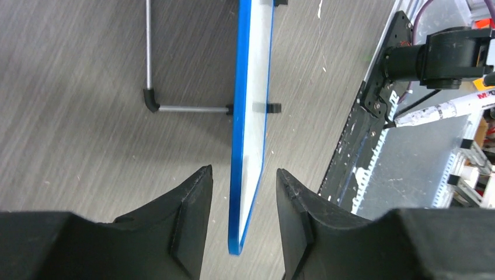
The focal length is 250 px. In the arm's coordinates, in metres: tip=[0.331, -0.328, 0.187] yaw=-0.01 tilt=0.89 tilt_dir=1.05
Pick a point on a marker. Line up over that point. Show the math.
Marker: at (478, 101)
Where the gripper would land: (243, 171)
Gap right in the image ≈ 0.099 m
Gap up in the image ≈ 0.040 m
Image right, in the arm's axes = (cos(yaw), sin(yaw)) = (cos(-0.01), sin(-0.01)) = (1.000, -0.010)
Image up, in the arm's axes = (-sin(yaw), cos(yaw)) = (0.010, 1.000)
Move = gap right × image right + gap up × image up = 0.099 × (1.000, -0.010) + 0.040 × (0.010, 1.000) = (0.099, 0.039) m
Goal = tip + move = (0.331, -0.328) + (0.099, 0.039) = (0.430, -0.289) m
Length of the move = √(0.099² + 0.039²) = 0.106 m
Lined up to begin with (within 0.02 m)? 0.106 ≥ 0.02, so no
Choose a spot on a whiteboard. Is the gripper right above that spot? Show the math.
Whiteboard: at (246, 71)
Where the gripper would land: (243, 171)
Gap right in the image ≈ -0.009 m
Gap up in the image ≈ 0.055 m
Image right, in the arm's axes = (cos(yaw), sin(yaw)) = (cos(-0.01), sin(-0.01)) = (1.000, -0.010)
Image up, in the arm's axes = (-sin(yaw), cos(yaw)) = (0.010, 1.000)
Move = gap right × image right + gap up × image up = -0.009 × (1.000, -0.010) + 0.055 × (0.010, 1.000) = (-0.008, 0.055) m
Goal = tip + move = (0.331, -0.328) + (-0.008, 0.055) = (0.323, -0.273) m
Length of the move = √((-0.008)² + 0.055²) = 0.056 m
Lined up (within 0.02 m)? 0.056 ≥ 0.02, so no
